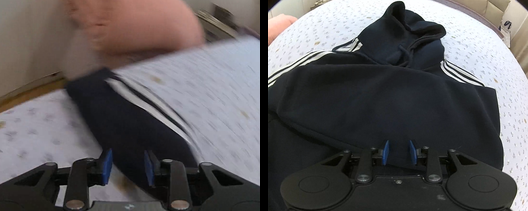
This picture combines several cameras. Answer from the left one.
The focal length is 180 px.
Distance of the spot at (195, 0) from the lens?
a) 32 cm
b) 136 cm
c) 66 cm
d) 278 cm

b

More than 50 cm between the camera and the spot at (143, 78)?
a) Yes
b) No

b

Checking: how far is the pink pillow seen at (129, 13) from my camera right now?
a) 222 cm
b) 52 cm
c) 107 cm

b

